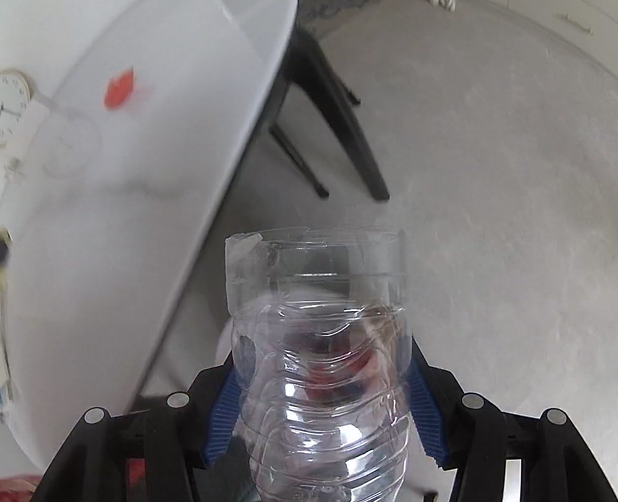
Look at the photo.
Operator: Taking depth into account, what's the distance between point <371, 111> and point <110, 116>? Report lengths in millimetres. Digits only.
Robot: 934
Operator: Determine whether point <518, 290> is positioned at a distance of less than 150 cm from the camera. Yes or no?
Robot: yes
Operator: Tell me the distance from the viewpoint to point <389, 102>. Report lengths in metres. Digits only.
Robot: 1.010
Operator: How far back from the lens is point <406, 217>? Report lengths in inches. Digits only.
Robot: 34.9
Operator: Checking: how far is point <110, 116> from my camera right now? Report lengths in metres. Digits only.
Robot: 0.308
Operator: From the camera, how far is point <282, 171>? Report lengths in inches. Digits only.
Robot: 42.8
